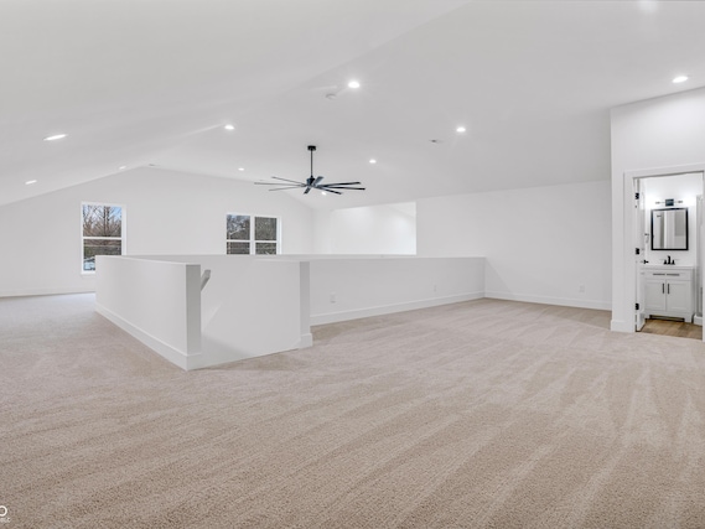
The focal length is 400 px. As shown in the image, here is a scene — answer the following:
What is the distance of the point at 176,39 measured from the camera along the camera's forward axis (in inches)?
77.2

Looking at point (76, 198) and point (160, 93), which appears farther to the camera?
point (76, 198)

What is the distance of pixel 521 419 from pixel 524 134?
5.17 meters

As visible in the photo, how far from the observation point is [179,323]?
3676mm

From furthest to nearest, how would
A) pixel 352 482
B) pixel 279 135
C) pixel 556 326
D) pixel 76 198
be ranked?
pixel 76 198
pixel 279 135
pixel 556 326
pixel 352 482

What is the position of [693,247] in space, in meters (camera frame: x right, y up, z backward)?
(5.30, 0.27, -5.98)

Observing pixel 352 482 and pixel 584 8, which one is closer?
pixel 352 482

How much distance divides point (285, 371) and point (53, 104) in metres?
2.42

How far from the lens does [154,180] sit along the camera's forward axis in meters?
10.2

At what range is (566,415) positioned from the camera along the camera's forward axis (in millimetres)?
2450

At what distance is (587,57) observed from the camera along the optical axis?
384 centimetres

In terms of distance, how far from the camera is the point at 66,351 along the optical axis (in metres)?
4.25

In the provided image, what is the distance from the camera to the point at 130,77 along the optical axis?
7.66ft

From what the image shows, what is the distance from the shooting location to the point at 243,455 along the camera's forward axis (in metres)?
2.04

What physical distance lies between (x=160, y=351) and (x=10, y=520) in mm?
2562

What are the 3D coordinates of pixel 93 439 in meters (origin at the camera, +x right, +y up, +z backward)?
(-1.42, -0.96, -2.25)

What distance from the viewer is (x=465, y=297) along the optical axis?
8.20m

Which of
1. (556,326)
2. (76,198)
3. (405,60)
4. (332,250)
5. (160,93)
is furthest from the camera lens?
(332,250)

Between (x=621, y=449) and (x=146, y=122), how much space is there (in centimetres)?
459

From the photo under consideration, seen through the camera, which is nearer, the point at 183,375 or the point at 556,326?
the point at 183,375

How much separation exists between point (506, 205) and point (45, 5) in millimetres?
8459

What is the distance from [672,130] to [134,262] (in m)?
6.65

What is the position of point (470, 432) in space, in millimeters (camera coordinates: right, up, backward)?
(668, -954, -2231)
